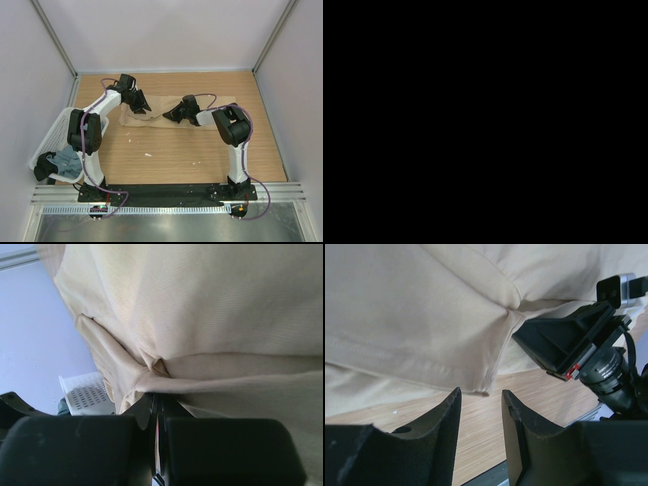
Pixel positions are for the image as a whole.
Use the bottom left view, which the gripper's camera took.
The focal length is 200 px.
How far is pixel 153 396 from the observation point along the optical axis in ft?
0.38

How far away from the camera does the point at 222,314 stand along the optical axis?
6.7 cm

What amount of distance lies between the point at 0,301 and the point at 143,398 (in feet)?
2.22

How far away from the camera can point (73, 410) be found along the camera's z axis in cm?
41.2

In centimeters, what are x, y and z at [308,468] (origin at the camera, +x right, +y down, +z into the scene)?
(5.1, 3.6, 6.9)

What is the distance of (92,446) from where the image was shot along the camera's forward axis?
32 millimetres

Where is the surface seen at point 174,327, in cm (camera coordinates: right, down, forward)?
(0.6, -1.7, 8.9)

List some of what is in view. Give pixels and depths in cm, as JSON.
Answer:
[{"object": "basket", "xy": [89, 395], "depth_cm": 46.9}]

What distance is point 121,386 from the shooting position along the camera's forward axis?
0.23 meters

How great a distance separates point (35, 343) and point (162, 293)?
0.66 meters

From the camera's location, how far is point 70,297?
25.8 cm

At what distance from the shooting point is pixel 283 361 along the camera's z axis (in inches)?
2.39

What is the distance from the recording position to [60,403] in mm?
440

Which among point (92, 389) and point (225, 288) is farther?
point (92, 389)

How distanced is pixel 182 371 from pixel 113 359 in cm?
9.8

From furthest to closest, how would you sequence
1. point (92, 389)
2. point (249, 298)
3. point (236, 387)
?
1. point (92, 389)
2. point (236, 387)
3. point (249, 298)

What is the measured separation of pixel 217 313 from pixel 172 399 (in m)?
0.06

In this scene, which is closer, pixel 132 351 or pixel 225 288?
pixel 225 288
